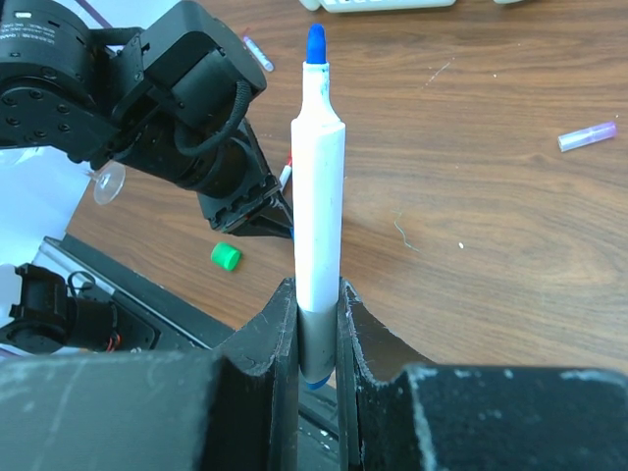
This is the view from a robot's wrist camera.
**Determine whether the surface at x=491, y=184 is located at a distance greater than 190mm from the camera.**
Yes

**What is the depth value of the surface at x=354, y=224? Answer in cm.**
40cm

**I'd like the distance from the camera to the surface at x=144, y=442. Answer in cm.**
3cm

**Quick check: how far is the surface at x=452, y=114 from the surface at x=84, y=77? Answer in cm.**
31cm

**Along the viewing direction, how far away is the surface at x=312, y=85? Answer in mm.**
83mm

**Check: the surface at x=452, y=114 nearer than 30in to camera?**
Yes

